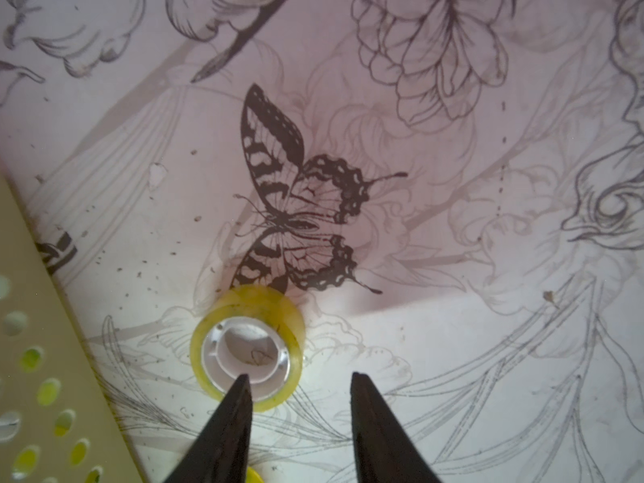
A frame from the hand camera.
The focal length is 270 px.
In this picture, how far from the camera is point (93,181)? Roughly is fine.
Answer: 0.11m
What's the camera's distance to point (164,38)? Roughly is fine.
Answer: 0.09m
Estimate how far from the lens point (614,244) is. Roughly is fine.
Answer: 0.11m
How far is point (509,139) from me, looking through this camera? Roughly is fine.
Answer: 0.10m
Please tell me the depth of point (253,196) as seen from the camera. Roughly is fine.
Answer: 0.11m
